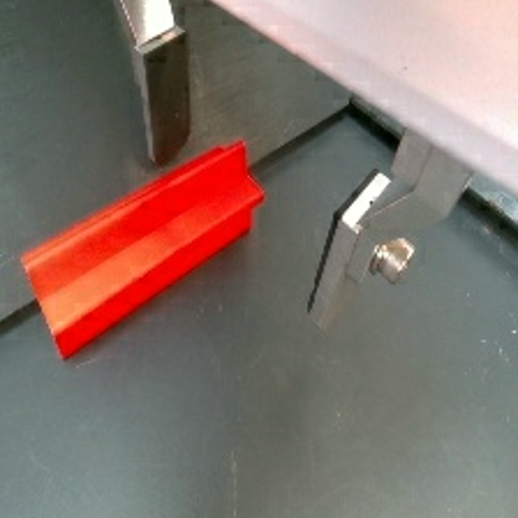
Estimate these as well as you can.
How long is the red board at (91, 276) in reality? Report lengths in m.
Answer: approximately 0.101m
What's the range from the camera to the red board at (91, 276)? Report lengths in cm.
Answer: approximately 14.2cm
